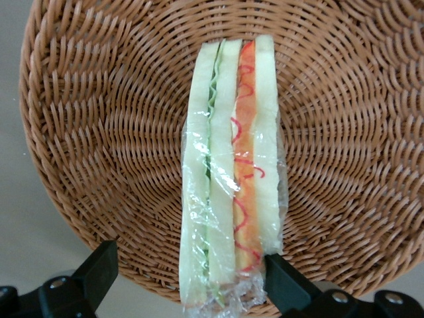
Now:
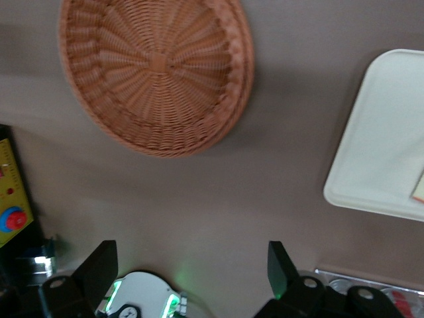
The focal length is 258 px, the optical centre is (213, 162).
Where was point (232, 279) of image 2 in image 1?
out of view
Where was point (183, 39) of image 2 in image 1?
[303, 119]
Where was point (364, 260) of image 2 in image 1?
out of view
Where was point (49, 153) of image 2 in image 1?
out of view
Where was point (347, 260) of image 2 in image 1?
out of view
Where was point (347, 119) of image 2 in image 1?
out of view
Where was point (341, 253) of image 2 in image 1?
out of view
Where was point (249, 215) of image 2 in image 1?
out of view
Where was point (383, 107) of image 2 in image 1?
out of view
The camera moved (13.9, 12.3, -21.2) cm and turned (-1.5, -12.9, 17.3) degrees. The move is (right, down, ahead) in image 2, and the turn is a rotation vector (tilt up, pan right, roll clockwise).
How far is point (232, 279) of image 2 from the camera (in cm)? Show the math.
In image 1: out of view, so can't triangulate
Estimated depth ≈ 63.6 cm
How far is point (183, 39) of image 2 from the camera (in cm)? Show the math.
In image 1: (303, 119)
Lens distortion: small
Without the rotation = (303, 119) rotated by (1.5, 12.9, -17.3) degrees = (354, 70)
Disparity in x = 354 - 183 = 171 px
Pixels from centre = 354 - 213 = 141 px
Depth = (focal length × move right - pixels from centre × move ahead) / disparity = (258 × 13.9 - 141 × (-21.2)) / 171 = (3586.2 - (-2989.2)) / 171 = 6575.4 / 171 = 38.5 cm
